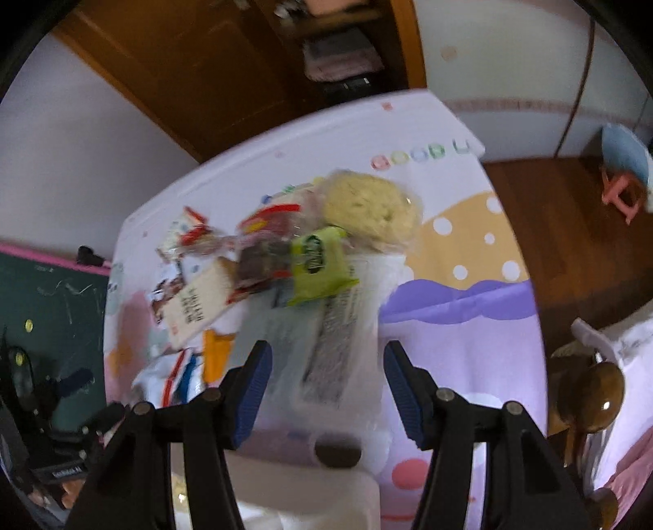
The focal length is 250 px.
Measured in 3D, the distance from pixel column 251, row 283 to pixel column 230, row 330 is 67 millimeters.
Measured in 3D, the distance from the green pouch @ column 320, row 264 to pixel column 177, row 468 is 275 millimeters.
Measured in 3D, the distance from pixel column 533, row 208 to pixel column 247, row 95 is 1506 millimeters.
